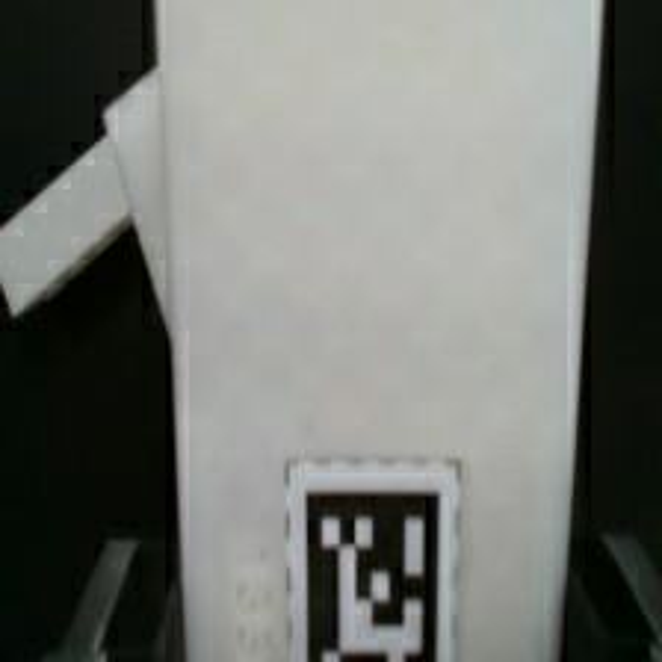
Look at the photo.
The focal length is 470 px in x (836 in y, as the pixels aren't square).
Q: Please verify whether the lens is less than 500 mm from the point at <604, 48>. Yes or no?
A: yes
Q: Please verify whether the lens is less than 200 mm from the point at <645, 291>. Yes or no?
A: no
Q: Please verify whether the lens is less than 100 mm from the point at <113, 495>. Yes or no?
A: no
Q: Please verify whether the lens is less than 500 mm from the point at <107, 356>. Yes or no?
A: yes
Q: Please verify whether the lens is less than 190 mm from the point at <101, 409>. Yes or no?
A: no
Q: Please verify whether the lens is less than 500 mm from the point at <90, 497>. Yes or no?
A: yes
